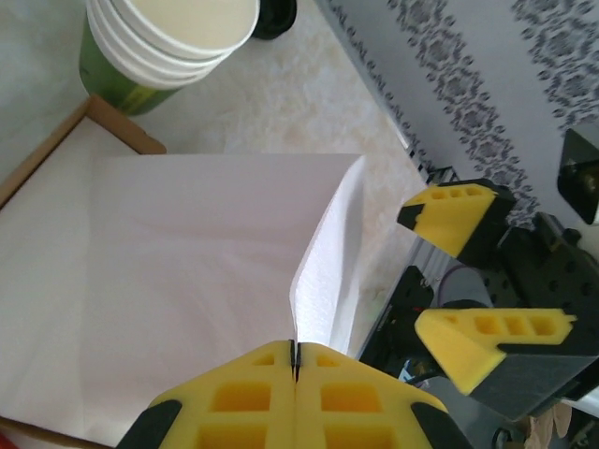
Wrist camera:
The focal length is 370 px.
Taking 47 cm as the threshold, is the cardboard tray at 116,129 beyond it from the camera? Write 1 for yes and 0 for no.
0

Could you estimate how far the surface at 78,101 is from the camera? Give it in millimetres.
I'd say 295 mm.

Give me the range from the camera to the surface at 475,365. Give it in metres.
The camera is 0.164 m from the surface at 475,365.

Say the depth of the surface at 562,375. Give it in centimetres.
The depth is 15.8 cm.

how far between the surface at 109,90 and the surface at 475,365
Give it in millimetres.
~286 mm

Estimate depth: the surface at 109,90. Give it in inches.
Estimated at 10.3 in.

